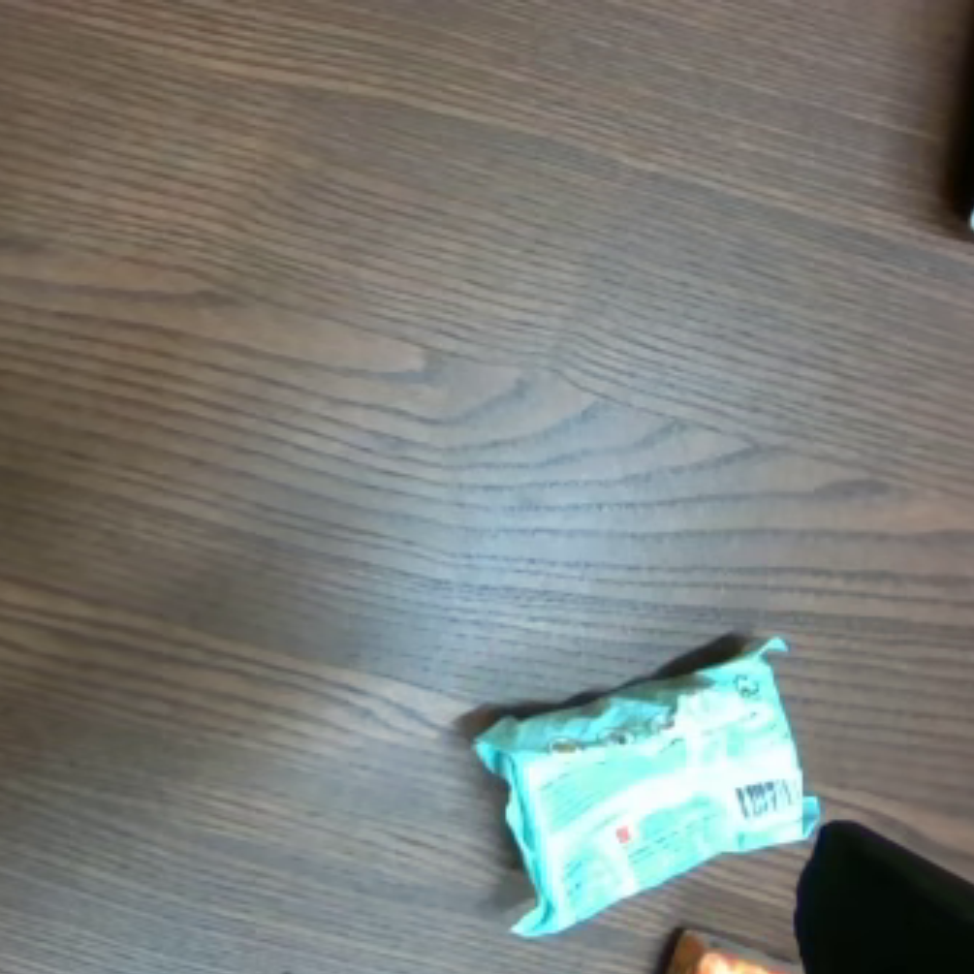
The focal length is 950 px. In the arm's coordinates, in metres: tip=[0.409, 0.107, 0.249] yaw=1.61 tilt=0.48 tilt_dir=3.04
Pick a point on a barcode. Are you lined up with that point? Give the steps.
Barcode: at (766, 798)
Where the gripper would land: (298, 629)
Error right in the picture ≈ 0.170 m
Error up in the picture ≈ -0.060 m
Picture right, in the arm's axes = (cos(yaw), sin(yaw)) = (cos(1.61), sin(1.61)) = (-0.039, 0.999)
Picture up, in the arm's axes = (-sin(yaw), cos(yaw)) = (-0.999, -0.039)
Move = error right * picture right + error up * picture up = 0.170 * (-0.039, 0.999) + (-0.060) * (-0.999, -0.039) = (0.053, 0.172) m
Goal = tip + move = (0.409, 0.107) + (0.053, 0.172) = (0.462, 0.279) m
Distance to move = sqrt(0.053^2 + 0.172^2) = 0.180 m
Lined up (within 0.02 m)? 0.180 >= 0.02, so no
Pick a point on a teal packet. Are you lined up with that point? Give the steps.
Teal packet: at (655, 771)
Where the gripper would land: (298, 629)
Error right in the picture ≈ 0.126 m
Error up in the picture ≈ -0.048 m
Picture right, in the arm's axes = (cos(yaw), sin(yaw)) = (cos(1.61), sin(1.61)) = (-0.039, 0.999)
Picture up, in the arm's axes = (-sin(yaw), cos(yaw)) = (-0.999, -0.039)
Move = error right * picture right + error up * picture up = 0.126 * (-0.039, 0.999) + (-0.048) * (-0.999, -0.039) = (0.043, 0.128) m
Goal = tip + move = (0.409, 0.107) + (0.043, 0.128) = (0.452, 0.235) m
Distance to move = sqrt(0.043^2 + 0.128^2) = 0.135 m
Lined up (within 0.02 m)? 0.135 >= 0.02, so no
